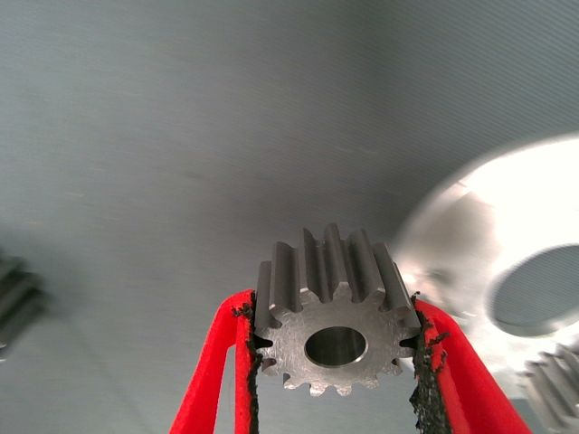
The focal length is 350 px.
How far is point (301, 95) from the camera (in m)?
0.12
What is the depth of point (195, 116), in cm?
12.3
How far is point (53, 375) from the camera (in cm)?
19.2
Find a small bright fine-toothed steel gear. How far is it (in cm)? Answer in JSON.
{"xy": [335, 311], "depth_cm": 7.9}
